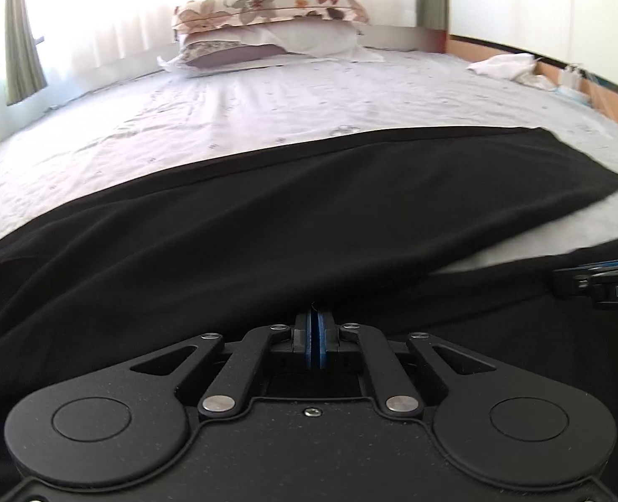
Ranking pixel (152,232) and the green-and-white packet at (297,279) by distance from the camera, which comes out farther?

green-and-white packet not found

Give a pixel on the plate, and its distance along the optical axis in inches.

not in this picture

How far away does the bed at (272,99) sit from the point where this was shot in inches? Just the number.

21.9

